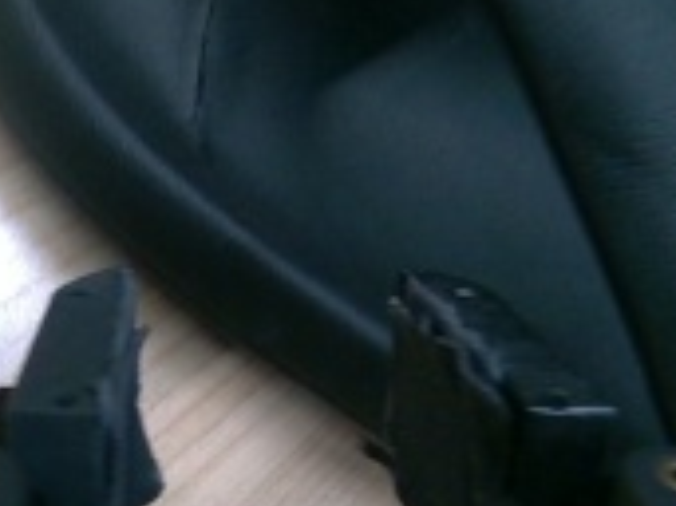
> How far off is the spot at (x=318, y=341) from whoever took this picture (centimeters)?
12.6 cm
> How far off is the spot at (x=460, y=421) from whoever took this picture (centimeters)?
8.7 cm
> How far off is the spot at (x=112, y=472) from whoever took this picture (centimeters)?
7.2 cm
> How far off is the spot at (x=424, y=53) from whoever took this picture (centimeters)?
18.0 cm
